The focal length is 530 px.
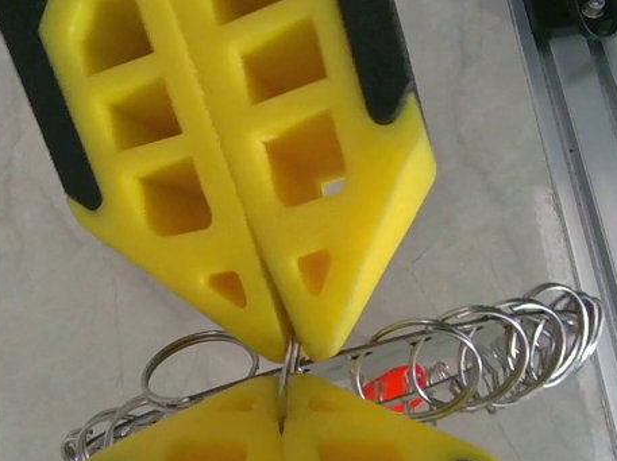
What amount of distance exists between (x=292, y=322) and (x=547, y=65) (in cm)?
32.6

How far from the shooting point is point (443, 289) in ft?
0.971

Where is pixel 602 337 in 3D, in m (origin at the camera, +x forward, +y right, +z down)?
(0.275, 0.147, 0.054)

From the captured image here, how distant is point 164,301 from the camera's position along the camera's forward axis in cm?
32.0

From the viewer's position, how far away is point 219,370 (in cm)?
29.9

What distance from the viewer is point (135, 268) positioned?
33.1 cm

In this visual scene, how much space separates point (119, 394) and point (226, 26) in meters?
0.285

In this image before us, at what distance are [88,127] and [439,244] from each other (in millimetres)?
258

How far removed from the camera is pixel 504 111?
13.03 inches

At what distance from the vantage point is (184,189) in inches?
3.13

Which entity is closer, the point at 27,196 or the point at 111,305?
the point at 111,305

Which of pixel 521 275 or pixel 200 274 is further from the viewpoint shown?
pixel 521 275

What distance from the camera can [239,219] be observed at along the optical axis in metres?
0.071

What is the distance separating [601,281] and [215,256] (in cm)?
27.0

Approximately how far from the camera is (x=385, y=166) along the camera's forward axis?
6.6 cm

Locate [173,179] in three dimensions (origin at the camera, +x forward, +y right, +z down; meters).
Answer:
(0.076, -0.020, -0.007)

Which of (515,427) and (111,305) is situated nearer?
(515,427)
